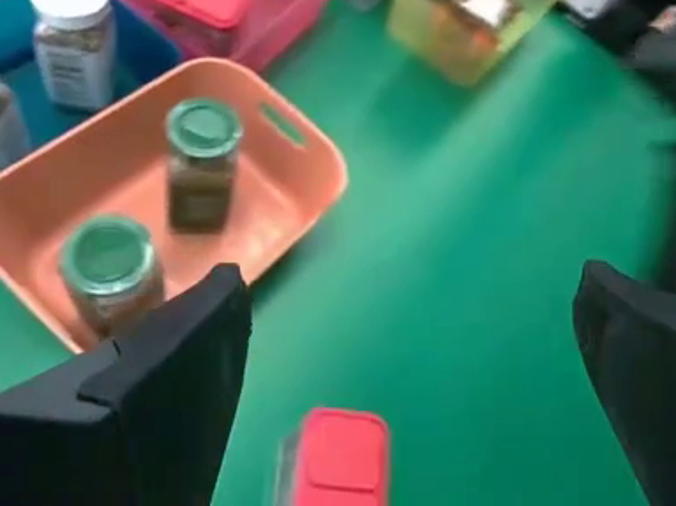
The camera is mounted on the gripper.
Which way is the block near 341,453, left or right of the gripper jaws? -> left
tell me up or down in the wrist image to point at the block near 341,453 -> down
How much approach distance remains between the fingertips and the block near 341,453 (mm)? Leave out the unit. -> 141
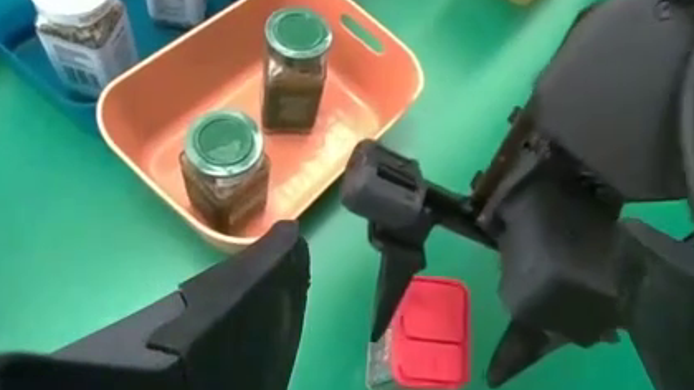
tell me up or down in the wrist image to point at the patterned label near 425,339 -> down
How much approach distance remains between the fingertips and the patterned label near 425,339 (mm)? Leave out the unit. -> 165
